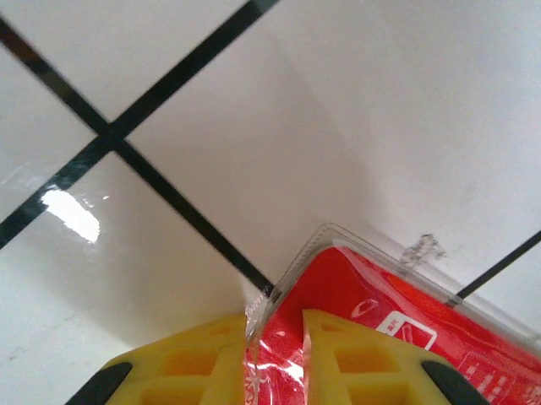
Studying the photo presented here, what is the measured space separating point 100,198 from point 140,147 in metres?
0.014

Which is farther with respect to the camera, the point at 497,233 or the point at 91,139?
the point at 497,233

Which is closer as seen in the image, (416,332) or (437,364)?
(437,364)

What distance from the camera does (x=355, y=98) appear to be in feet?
0.234

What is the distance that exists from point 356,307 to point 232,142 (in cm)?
5.2

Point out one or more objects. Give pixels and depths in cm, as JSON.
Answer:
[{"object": "red booklet", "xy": [380, 304], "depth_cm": 8.7}]

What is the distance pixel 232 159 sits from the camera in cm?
7.1

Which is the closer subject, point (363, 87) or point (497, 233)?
point (363, 87)

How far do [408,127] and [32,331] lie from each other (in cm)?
9.9

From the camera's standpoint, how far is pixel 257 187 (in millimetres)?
74

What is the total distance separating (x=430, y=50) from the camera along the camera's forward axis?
0.070m

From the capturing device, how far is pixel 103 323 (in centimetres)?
8.0

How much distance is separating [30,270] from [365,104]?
0.081 metres

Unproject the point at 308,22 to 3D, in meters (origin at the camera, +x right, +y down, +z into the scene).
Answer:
(0.008, -0.035, 0.064)

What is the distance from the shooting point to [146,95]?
0.064 metres

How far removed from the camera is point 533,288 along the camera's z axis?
101 millimetres

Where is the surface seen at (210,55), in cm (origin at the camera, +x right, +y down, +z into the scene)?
(-1.1, -2.8, 6.3)

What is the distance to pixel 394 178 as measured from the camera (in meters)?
0.080
